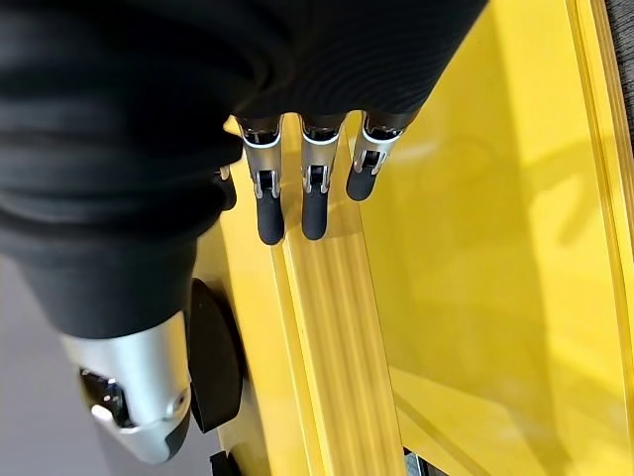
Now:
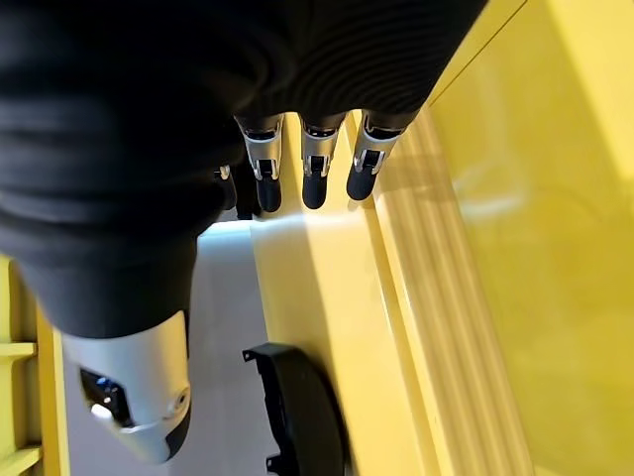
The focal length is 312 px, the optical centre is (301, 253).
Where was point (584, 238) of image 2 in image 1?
[480, 180]
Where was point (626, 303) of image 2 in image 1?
[506, 241]
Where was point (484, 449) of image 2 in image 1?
[358, 371]
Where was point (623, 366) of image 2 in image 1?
[498, 295]
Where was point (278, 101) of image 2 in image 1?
on the gripper
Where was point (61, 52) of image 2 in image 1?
on the gripper
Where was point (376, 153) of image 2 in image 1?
on the gripper
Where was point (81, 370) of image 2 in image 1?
on the gripper
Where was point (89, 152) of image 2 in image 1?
on the gripper
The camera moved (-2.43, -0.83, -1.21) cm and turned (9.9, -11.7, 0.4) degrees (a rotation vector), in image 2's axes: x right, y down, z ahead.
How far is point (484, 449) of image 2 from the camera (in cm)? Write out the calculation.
Match in image 1: (358, 371)
Lens distortion: small
With the camera's turn undone = (358, 371) rotated by (-9.9, 11.7, -0.4) degrees = (437, 448)
Disparity in x = 437 − 484 = -47 px
Pixels from centre = 437 − 301 = 136 px
Depth = (focal length × move right − pixels from centre × move ahead) / disparity = (312 × (-2.43) − 136 × (-1.21)) / (-47) = (-758.16 − (-164.56)) / (-47) = -593.6 / (-47) = 12.6 cm
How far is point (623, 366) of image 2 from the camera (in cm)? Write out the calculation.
Match in image 1: (498, 295)
Lens distortion: small
With the camera's turn undone = (498, 295) rotated by (-9.9, 11.7, -0.4) degrees = (615, 363)
Disparity in x = 615 − 623 = -8 px, too small to triangulate
Estimated depth ≈ 26.4 cm
